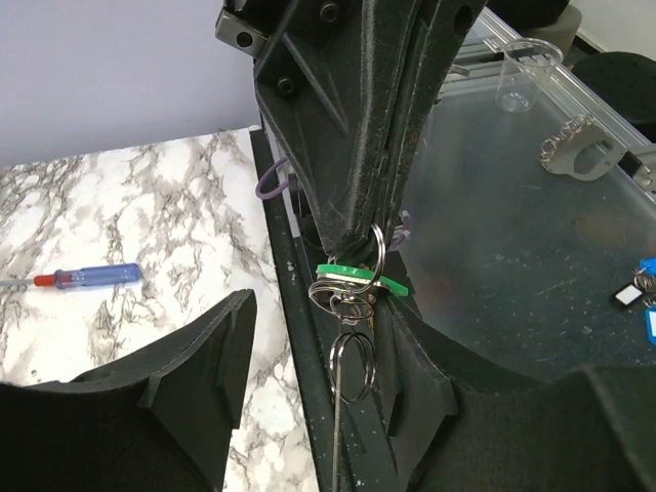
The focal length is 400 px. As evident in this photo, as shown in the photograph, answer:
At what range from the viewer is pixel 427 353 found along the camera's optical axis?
0.286 feet

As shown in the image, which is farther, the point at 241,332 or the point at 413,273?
the point at 413,273

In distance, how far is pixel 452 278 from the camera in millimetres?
491

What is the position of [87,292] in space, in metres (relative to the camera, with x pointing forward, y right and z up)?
(0.484, -0.297, -0.051)

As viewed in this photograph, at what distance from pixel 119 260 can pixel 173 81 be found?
0.973ft

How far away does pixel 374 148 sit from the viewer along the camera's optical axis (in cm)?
11.4

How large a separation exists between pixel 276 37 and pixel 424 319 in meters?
0.38

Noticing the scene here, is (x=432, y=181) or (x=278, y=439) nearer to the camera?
(x=278, y=439)

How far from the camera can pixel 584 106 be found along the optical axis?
0.69 metres

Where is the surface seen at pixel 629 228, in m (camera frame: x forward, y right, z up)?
(0.534, 0.401, 0.031)

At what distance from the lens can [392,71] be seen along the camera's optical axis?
113mm

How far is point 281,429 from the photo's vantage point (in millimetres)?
388

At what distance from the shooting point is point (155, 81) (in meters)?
0.61

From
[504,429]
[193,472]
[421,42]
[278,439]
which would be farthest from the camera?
[278,439]

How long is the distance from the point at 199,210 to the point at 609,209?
22.61 inches

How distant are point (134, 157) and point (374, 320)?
0.62m

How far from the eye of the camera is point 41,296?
0.48 meters
